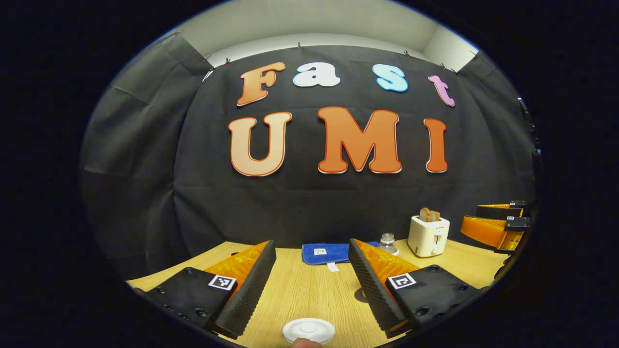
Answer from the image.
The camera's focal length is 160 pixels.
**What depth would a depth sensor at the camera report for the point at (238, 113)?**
669 mm

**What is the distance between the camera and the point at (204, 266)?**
398 mm

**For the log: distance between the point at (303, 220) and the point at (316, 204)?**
101 mm

